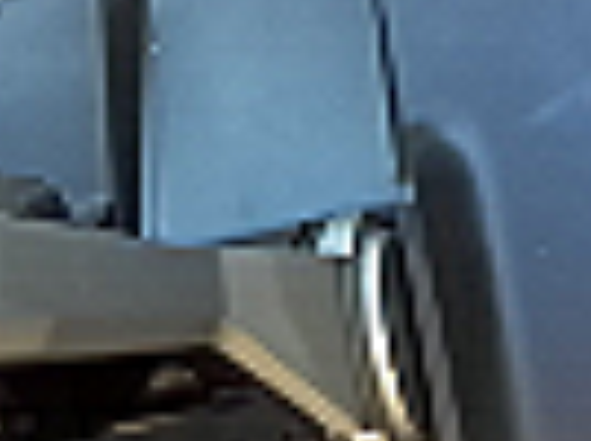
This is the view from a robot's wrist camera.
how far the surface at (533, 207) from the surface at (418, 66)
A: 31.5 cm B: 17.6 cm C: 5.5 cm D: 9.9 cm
D

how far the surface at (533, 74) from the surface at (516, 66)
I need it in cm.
1.0 cm.

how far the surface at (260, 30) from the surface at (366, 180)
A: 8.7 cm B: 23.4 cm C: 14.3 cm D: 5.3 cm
C

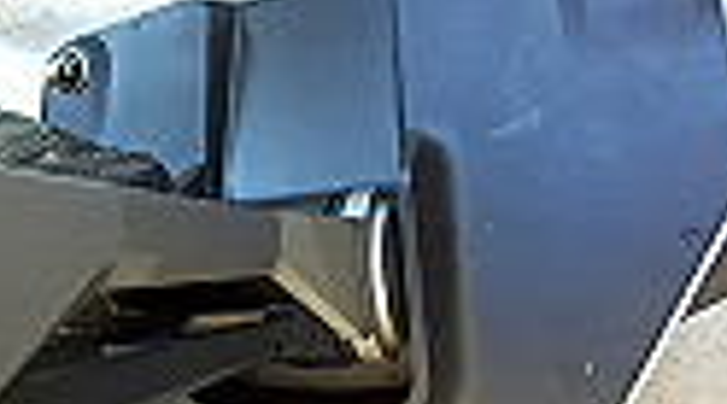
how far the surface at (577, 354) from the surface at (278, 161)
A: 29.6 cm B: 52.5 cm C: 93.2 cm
A

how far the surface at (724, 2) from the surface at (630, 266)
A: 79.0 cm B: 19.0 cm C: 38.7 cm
B

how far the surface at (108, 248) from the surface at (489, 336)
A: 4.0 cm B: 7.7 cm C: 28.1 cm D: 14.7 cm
C

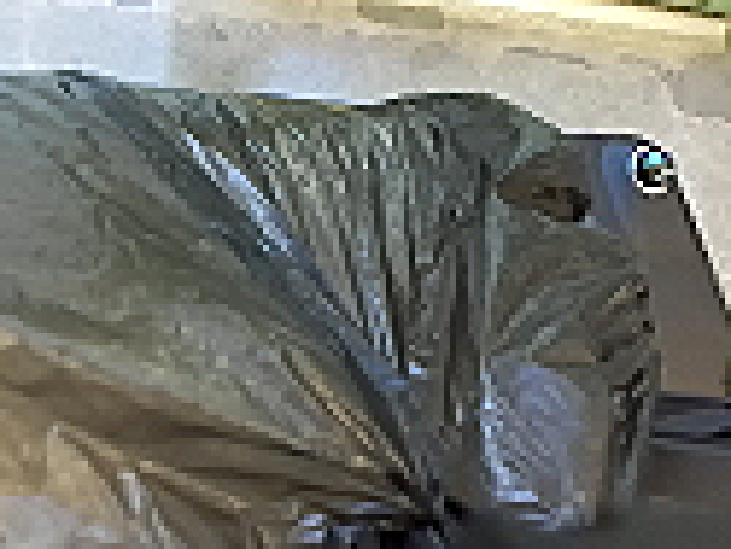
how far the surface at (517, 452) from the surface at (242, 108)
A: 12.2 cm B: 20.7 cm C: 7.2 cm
A

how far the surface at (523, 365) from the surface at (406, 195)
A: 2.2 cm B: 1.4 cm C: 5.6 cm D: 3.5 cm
C

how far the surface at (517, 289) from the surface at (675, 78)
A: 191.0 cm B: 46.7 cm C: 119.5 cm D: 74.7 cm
C

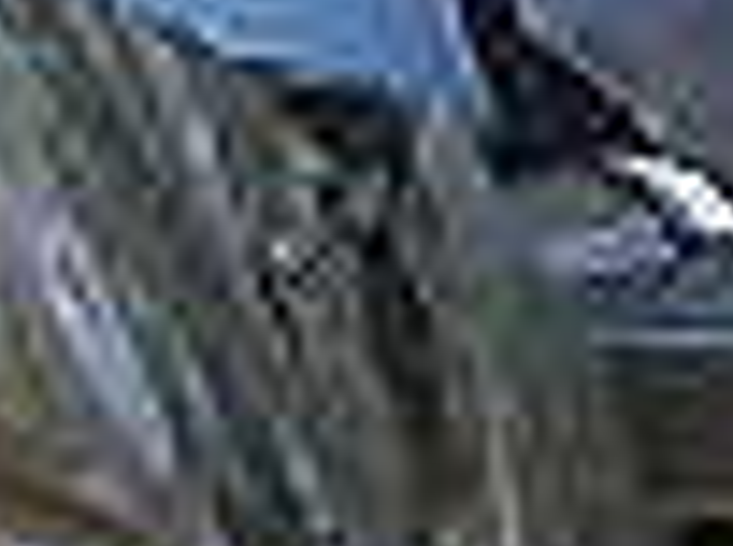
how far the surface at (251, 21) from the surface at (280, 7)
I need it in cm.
1.5 cm.

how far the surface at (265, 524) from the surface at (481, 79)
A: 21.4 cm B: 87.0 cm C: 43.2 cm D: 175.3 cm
C

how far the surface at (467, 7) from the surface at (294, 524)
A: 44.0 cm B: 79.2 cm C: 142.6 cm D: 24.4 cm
A

